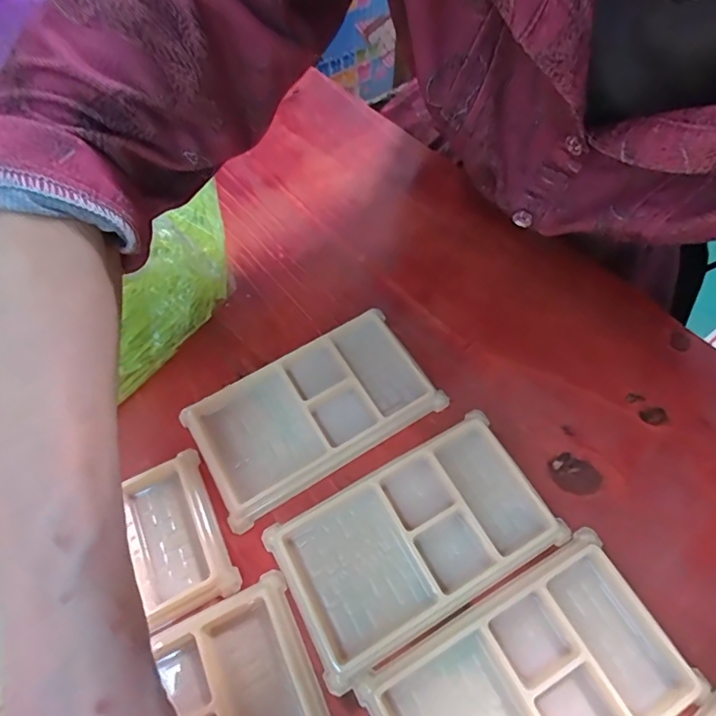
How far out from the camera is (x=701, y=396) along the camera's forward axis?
0.279 m

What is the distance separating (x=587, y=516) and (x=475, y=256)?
0.179 metres

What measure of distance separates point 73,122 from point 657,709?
331mm

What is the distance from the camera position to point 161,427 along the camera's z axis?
0.279m

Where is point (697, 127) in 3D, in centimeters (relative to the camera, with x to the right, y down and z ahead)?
(13.6, -9.2, 19.1)

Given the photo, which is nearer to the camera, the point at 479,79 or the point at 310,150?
the point at 479,79

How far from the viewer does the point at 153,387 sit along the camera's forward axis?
29.0 centimetres

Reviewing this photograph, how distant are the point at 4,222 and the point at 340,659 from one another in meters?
0.226

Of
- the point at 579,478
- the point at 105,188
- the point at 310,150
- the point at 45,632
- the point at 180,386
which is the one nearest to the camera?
the point at 45,632

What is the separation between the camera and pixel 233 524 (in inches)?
9.80

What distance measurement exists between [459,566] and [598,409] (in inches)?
4.78

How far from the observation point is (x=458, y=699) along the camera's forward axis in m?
0.219

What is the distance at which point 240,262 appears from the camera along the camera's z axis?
0.338m

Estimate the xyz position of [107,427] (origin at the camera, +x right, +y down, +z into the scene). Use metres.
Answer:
(-0.088, 0.024, 0.168)

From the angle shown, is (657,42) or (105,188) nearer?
(105,188)

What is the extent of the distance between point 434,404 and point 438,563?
8.4 centimetres

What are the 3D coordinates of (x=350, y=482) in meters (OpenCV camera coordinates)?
(-0.004, 0.068, 0.260)

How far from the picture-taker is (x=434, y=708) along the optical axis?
0.715 ft

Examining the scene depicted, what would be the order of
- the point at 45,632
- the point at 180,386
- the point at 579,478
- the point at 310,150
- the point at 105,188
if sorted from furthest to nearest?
1. the point at 310,150
2. the point at 180,386
3. the point at 579,478
4. the point at 105,188
5. the point at 45,632

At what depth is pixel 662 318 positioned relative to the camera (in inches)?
12.22

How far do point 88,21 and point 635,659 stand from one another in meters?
0.343

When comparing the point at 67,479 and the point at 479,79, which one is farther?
the point at 479,79

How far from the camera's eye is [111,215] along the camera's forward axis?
0.180m
